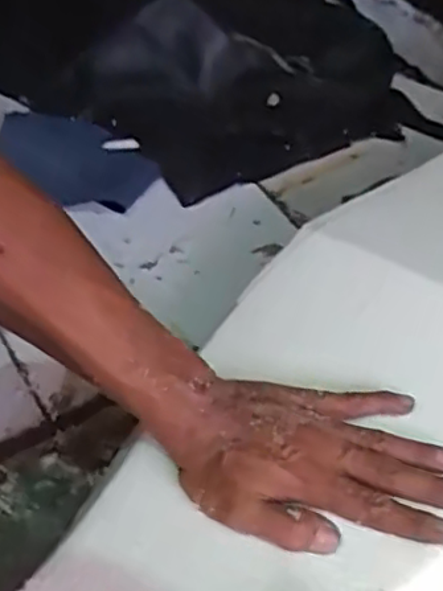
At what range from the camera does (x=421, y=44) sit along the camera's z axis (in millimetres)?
934

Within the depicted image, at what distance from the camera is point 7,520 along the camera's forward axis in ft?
1.832

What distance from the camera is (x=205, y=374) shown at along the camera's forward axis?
1.471 feet

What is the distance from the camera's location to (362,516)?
413 mm

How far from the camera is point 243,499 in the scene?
0.400 meters

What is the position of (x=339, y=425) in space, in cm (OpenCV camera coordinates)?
(7.4, 8.2, 45.4)

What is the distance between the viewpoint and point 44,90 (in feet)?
2.831

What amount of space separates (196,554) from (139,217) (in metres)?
0.435

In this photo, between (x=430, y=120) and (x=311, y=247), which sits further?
(x=430, y=120)

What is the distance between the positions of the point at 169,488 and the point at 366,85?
22.77 inches

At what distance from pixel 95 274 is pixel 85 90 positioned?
0.499 m

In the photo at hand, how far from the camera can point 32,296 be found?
376 mm

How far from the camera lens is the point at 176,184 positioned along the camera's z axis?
77.8 centimetres

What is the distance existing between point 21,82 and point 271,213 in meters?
0.324

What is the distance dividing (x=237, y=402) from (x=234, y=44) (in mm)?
488

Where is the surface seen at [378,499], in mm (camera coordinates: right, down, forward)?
(93, 120, 418)

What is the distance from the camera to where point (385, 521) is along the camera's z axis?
412mm

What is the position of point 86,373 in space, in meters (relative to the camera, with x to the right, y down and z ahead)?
(-0.074, 0.045, 0.410)

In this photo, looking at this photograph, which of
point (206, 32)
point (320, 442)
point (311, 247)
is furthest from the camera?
point (206, 32)

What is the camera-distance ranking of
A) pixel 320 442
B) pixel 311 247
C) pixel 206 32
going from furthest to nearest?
1. pixel 206 32
2. pixel 311 247
3. pixel 320 442

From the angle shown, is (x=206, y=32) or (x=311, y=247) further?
(x=206, y=32)

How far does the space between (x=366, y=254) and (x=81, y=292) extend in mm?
260
